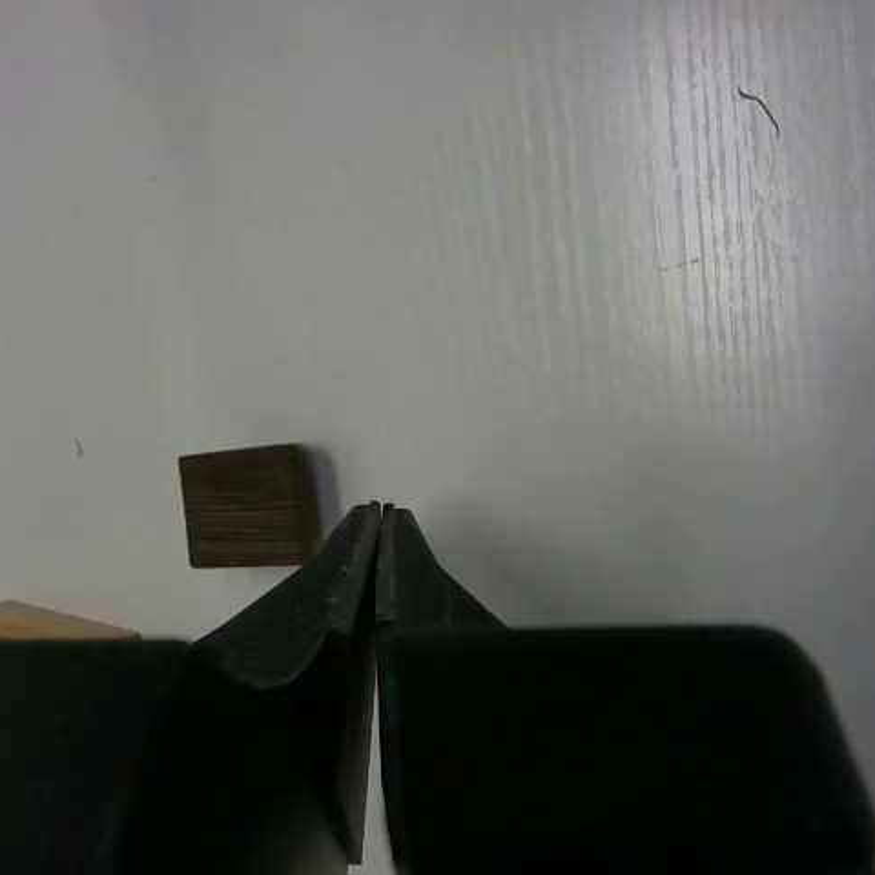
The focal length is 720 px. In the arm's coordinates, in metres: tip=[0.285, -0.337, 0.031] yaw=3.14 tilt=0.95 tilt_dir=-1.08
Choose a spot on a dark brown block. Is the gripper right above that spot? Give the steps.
Dark brown block: pixel (252, 514)
Spot straight below the gripper: (436, 510)
Error right in the picture ≈ -0.049 m
Error up in the picture ≈ -0.004 m
Picture right, in the arm's axes = (cos(yaw), sin(yaw)) = (cos(3.14), sin(3.14)) = (-1.000, 0.002)
Picture up, in the arm's axes = (-sin(yaw), cos(yaw)) = (-0.002, -1.000)
Move = error right * picture right + error up * picture up = -0.049 * (-1.000, 0.002) + (-0.004) * (-0.002, -1.000) = (0.049, 0.004) m
Target = tip + move = (0.285, -0.337) + (0.049, 0.004) = (0.334, -0.333) m
Length of the move = sqrt(0.049^2 + 0.004^2) = 0.049 m
Lined up (within 0.02 m)? 0.049 >= 0.02, so no
